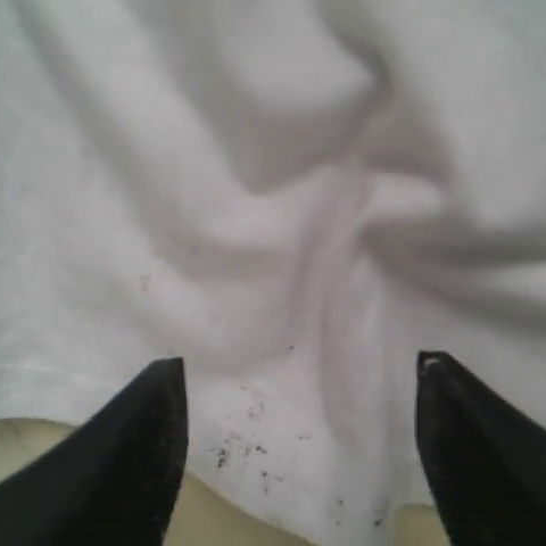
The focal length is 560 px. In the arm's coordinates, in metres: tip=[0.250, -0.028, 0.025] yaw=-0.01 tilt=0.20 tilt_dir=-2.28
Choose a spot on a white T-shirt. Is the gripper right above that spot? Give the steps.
White T-shirt: at (290, 196)
Where the gripper would land: (316, 295)
Error right in the picture ≈ -0.008 m
Error up in the picture ≈ 0.029 m
Picture right, in the arm's axes = (cos(yaw), sin(yaw)) = (cos(-0.01), sin(-0.01)) = (1.000, -0.010)
Picture up, in the arm's axes = (-sin(yaw), cos(yaw)) = (0.010, 1.000)
Move = error right · picture right + error up · picture up = -0.008 · (1.000, -0.010) + 0.029 · (0.010, 1.000) = (-0.008, 0.029) m
New position = tip + move = (0.250, -0.028) + (-0.008, 0.029) = (0.242, 0.001) m
Length of the move = √((-0.008)² + 0.029²) = 0.030 m
Lined up (within 0.02 m)? 0.030 ≥ 0.02, so no
